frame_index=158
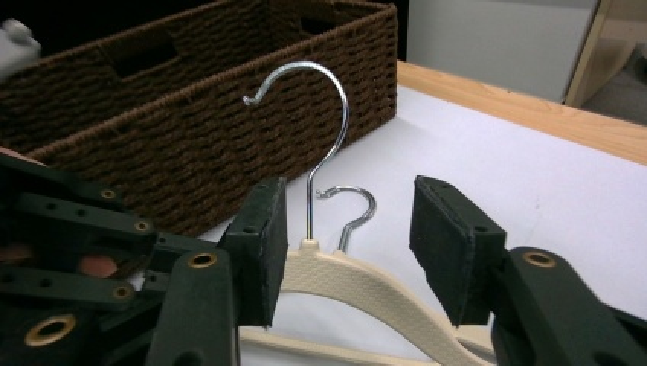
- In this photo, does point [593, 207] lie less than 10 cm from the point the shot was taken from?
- No.
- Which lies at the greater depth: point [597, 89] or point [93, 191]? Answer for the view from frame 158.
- Point [597, 89].
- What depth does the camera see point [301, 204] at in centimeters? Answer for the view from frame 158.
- About 30.4 cm.
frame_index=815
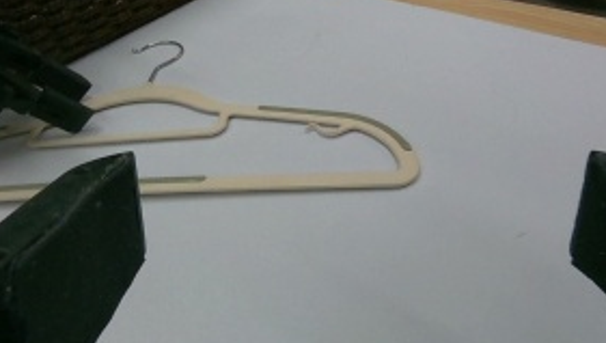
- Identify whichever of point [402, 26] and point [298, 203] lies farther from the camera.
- Point [402, 26].
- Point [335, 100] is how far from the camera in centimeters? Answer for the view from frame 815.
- About 35.4 cm.
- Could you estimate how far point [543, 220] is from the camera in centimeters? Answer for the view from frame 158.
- About 25.0 cm.
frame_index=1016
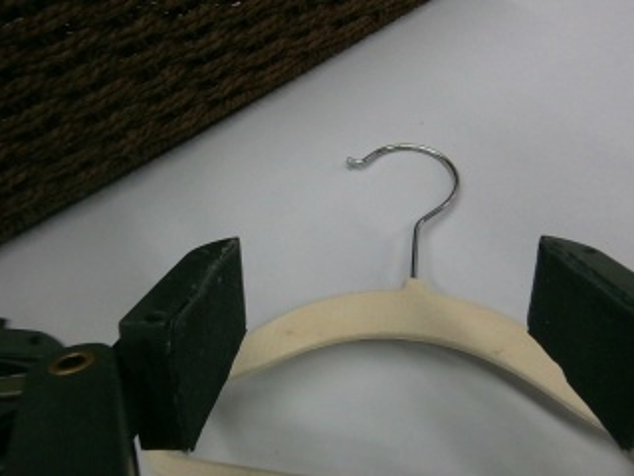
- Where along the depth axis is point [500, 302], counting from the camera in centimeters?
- About 15.5 cm.
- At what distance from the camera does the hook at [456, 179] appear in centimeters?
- About 18.8 cm.
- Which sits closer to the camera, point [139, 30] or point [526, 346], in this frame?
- Point [526, 346].
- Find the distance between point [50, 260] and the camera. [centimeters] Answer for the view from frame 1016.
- About 20.4 cm.
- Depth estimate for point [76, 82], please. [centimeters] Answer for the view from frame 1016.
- About 18.0 cm.
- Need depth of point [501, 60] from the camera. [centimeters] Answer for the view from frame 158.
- About 129.4 cm.
